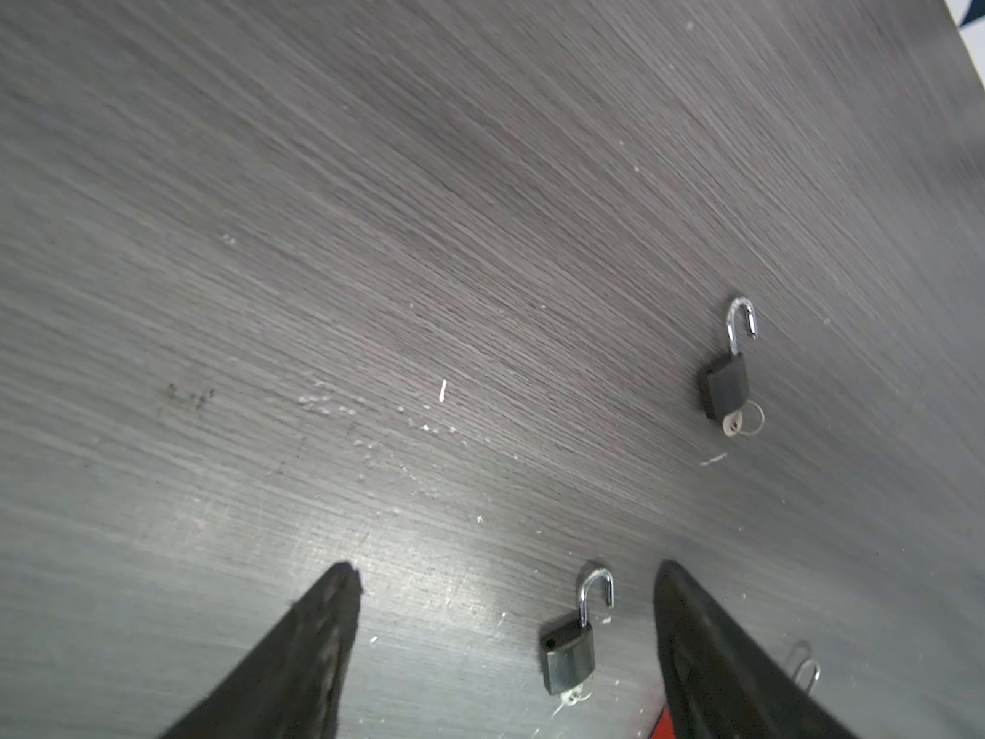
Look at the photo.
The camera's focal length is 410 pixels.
Is it a move to the right to line the TCP up with the small grey padlock seen at (569,653)?
Answer:
Yes.
would 10 centimetres of forward travel leave the gripper short of the small grey padlock seen at (569,653)
Answer:
No.
up or down in the cam view to aim at the small grey padlock seen at (569,653)
Reply in plain English.
Answer:
As shown by the wrist cam, the gripper reaches the small grey padlock seen at (569,653) in aim by moving down.
